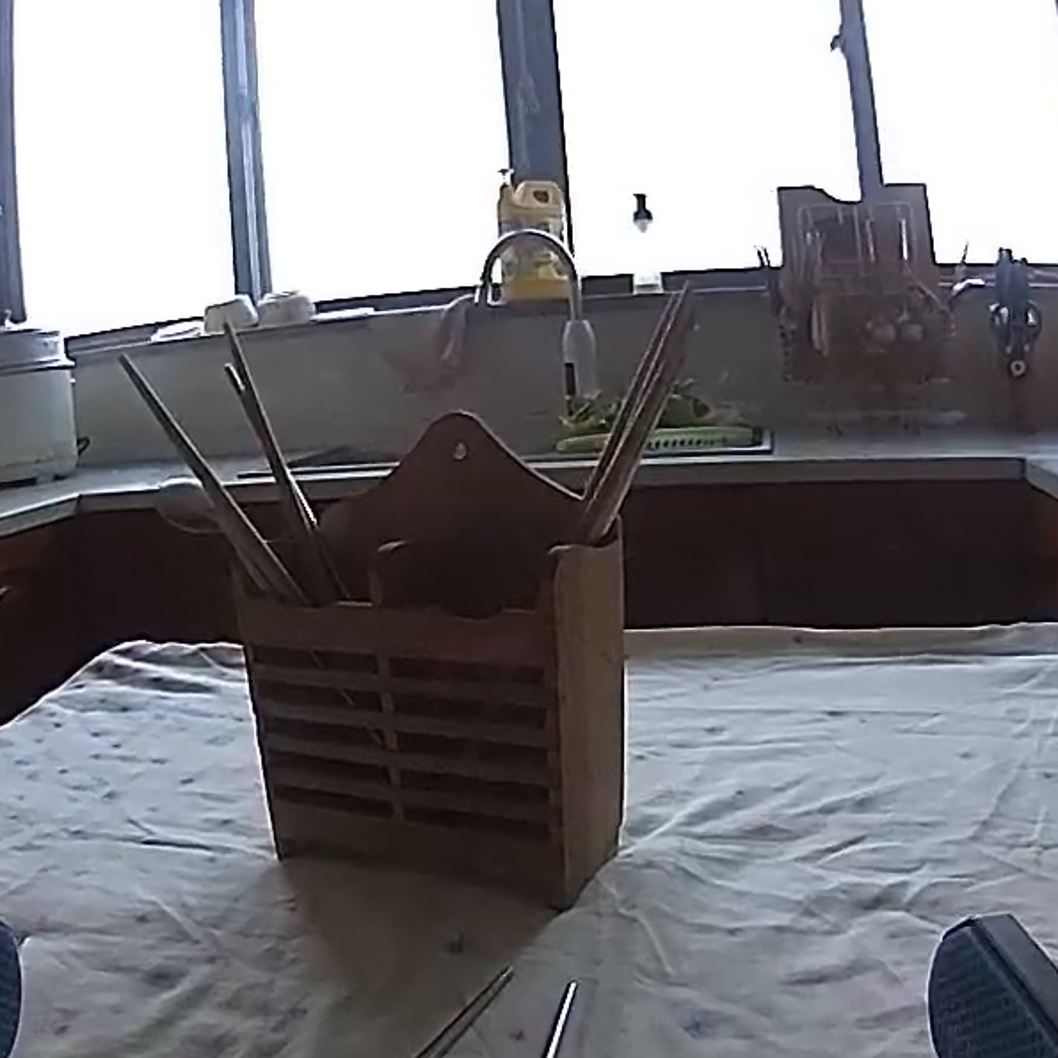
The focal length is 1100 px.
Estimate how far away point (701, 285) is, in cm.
200.9
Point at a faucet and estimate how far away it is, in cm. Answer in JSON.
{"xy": [578, 328], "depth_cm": 185.0}
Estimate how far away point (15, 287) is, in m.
2.48
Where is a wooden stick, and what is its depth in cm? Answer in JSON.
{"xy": [262, 561], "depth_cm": 45.5}
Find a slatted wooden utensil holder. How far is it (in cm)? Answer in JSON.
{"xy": [459, 745], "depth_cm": 42.0}
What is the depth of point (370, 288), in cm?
228.8
